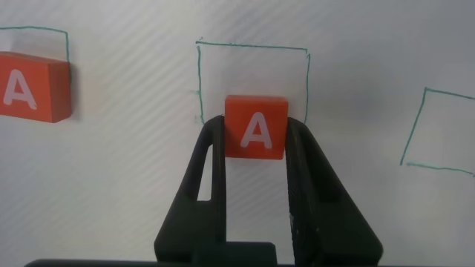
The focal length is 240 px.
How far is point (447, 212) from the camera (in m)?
0.155
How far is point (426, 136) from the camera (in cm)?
13.8
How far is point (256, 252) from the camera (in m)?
0.064
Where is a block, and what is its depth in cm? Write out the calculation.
Position in the image: (35, 81)
Opposite edges: (35, 56), (35, 119)
Size in the image = 119 - 56 = 63 px
Physical size ≈ 3.0 cm
Depth = focal length × physical size / size in the image = 240 × 3.0 / 63 = 11.4 cm
